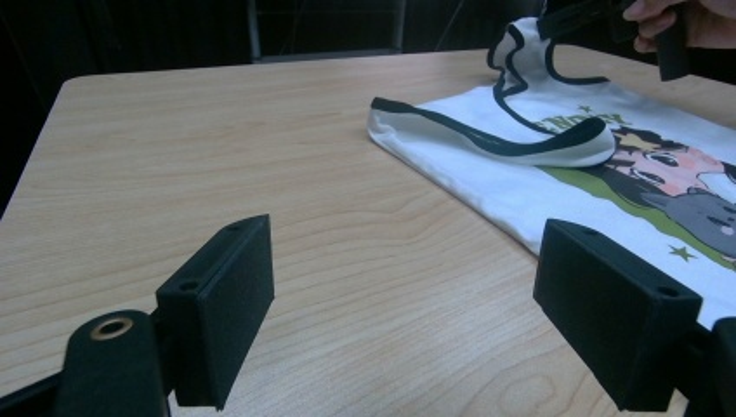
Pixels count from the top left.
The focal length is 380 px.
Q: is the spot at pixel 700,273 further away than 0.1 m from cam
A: Yes
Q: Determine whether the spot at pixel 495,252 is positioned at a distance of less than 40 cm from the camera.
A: Yes
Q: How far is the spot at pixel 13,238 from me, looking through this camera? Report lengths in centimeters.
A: About 19.1 cm
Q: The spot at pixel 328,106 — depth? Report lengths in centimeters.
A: About 36.9 cm
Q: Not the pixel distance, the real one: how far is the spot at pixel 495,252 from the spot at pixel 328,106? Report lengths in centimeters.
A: About 23.4 cm
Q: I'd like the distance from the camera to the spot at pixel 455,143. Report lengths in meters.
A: About 0.297 m
